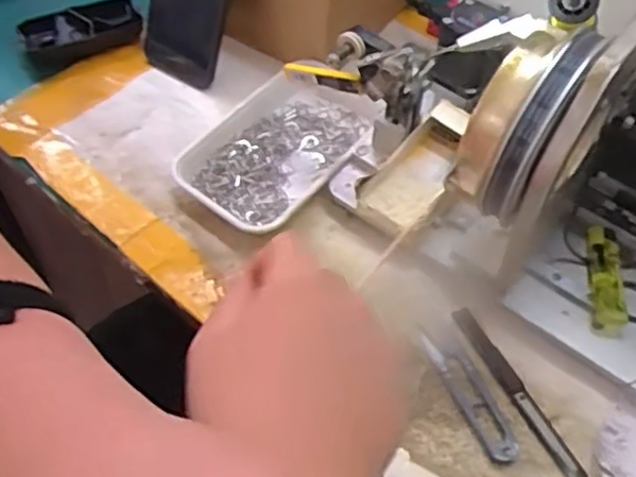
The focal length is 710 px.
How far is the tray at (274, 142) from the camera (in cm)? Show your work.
Edge pixels: (215, 213), (345, 92)
True size ≈ 14.1 cm
Size in the image = √((345 − 215)² + (213 − 92)²) = 178 px
Distance = focal length × true size / size in the image = 710 × 14.1 / 178 = 56.2 cm
